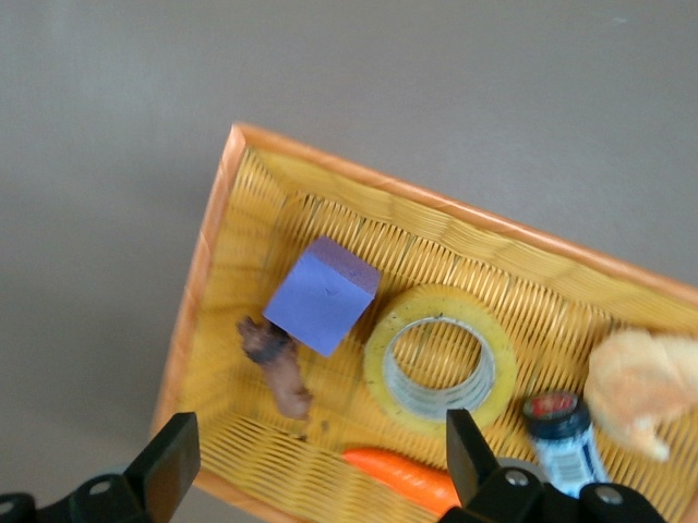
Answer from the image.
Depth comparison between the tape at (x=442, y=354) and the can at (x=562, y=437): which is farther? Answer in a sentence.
The tape is further away.
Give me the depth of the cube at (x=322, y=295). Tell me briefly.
About 29.9 centimetres.
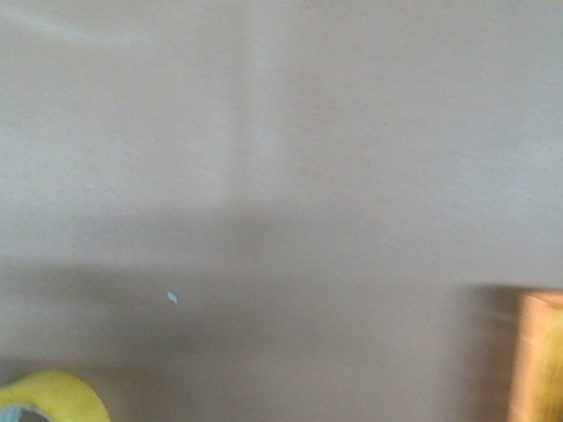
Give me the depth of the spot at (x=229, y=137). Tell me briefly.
About 46.2 centimetres.
